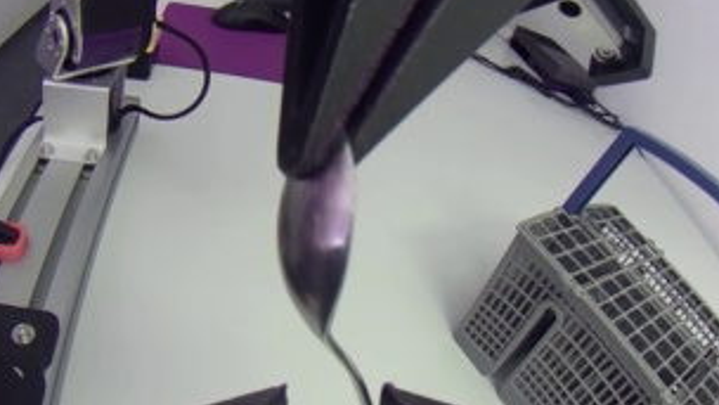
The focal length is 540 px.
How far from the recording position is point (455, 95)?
851 mm

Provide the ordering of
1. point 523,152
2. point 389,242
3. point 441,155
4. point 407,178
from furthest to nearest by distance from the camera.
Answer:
point 523,152 > point 441,155 > point 407,178 > point 389,242

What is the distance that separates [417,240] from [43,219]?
33.3cm

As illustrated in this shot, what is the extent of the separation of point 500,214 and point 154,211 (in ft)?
1.239

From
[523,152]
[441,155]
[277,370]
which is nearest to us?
[277,370]

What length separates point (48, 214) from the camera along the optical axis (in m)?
0.336

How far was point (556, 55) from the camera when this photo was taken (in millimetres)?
1132

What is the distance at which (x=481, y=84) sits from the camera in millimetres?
951

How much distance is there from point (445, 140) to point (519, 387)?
1.315 feet

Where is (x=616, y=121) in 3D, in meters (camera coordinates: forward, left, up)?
(1.042, -0.541, 0.180)

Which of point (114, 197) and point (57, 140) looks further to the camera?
point (114, 197)

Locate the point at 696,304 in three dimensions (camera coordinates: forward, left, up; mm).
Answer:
(367, -273, -75)

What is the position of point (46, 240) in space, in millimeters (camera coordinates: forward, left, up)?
(319, 211, -21)

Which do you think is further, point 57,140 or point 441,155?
point 441,155

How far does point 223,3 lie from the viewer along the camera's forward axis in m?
0.885

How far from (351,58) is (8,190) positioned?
36.5 cm

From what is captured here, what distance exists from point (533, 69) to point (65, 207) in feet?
3.429

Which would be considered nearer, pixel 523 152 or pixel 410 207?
pixel 410 207

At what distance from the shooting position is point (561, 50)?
1197mm

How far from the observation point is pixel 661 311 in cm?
33.3

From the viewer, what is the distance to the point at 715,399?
0.281 meters

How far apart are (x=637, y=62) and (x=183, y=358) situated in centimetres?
31.1

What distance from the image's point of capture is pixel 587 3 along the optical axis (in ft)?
0.462
